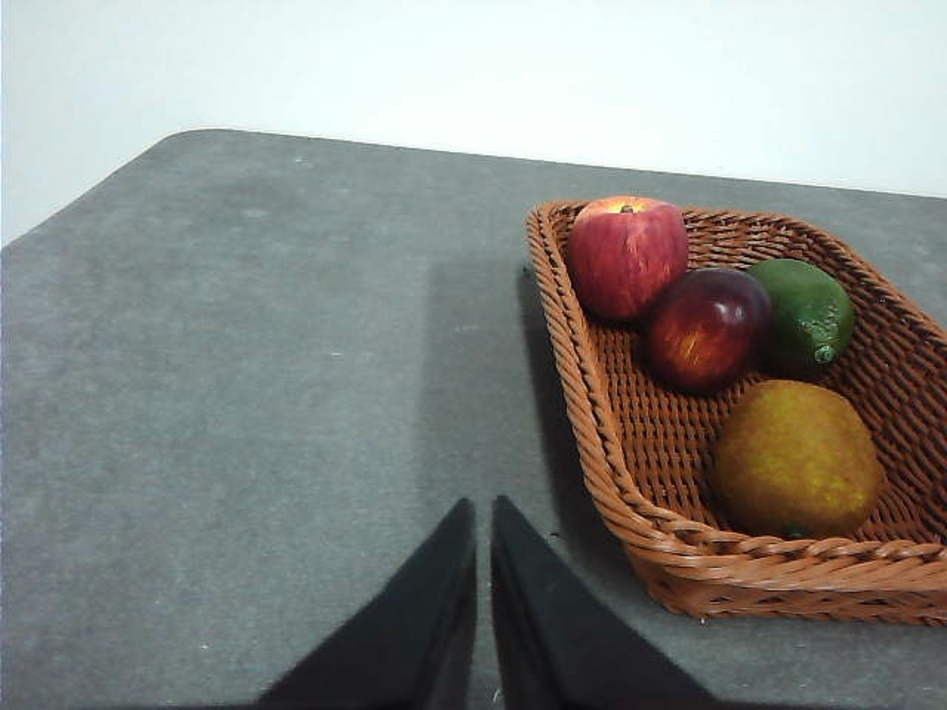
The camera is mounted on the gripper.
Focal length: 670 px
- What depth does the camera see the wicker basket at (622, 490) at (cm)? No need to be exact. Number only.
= 22
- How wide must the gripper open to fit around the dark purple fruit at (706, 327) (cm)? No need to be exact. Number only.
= 7
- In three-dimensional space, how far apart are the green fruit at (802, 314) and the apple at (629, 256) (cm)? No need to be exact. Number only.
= 9
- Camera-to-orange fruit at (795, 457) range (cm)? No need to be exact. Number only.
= 25
